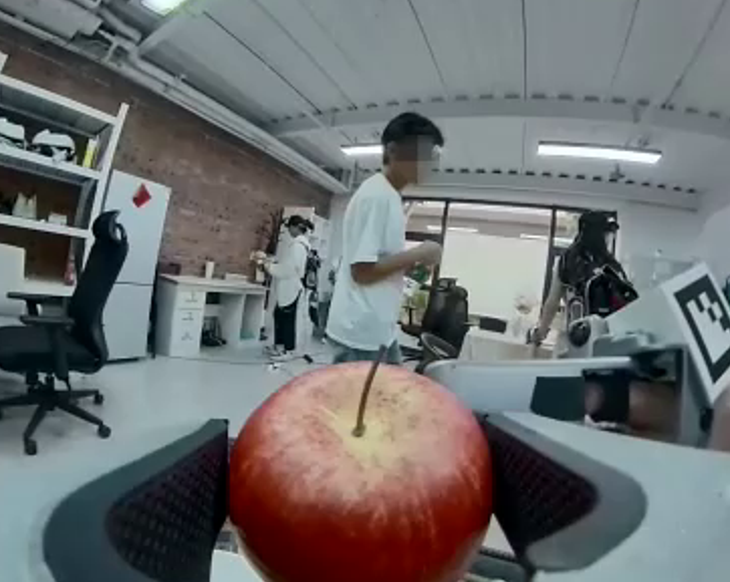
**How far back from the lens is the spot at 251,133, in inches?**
127.4in

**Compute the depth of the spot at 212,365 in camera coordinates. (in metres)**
2.669m

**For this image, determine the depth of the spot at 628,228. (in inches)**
143.2in

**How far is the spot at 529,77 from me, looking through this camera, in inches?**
81.2in

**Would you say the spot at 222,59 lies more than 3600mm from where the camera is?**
no

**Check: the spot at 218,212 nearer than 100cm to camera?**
no

